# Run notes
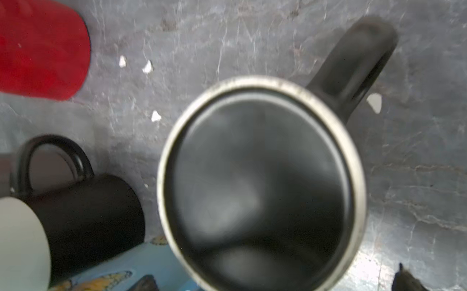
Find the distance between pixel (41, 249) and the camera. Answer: 17.9 cm
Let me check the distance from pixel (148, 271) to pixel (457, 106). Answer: 20.9 cm
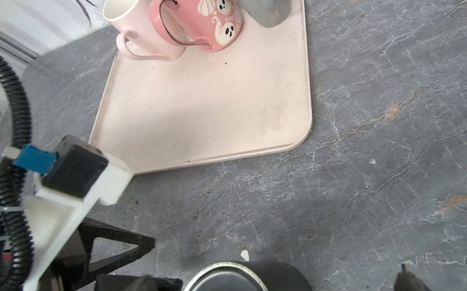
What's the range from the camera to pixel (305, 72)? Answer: 30.8 cm
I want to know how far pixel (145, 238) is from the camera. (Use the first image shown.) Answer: 24.2 cm
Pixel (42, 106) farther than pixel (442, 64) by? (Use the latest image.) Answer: 40.6 cm
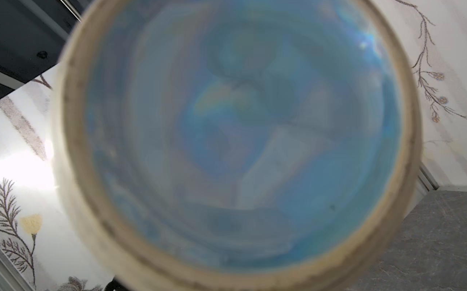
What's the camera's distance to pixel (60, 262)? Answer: 68.9 cm
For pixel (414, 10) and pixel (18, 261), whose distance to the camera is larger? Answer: pixel (18, 261)
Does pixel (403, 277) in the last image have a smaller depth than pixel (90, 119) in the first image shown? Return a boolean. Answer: false
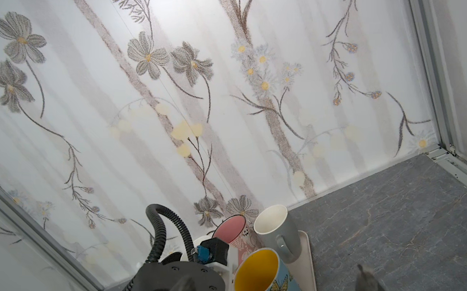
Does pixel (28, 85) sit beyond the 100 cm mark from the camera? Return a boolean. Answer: false
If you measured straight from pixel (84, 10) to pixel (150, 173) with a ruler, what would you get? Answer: 40.4 cm
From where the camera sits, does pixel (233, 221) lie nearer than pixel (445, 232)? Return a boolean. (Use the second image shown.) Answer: false
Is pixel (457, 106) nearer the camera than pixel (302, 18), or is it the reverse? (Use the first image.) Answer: pixel (457, 106)
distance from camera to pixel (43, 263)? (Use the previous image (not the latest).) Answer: 68.8 cm
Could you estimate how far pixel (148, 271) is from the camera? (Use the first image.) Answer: 15.8 cm
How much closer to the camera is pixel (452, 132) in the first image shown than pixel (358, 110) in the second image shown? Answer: 12.7 cm
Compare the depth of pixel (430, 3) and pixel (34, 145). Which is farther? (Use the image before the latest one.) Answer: pixel (34, 145)
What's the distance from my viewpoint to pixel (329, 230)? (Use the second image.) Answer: 22.9 cm
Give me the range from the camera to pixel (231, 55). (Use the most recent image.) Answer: 61.7 cm
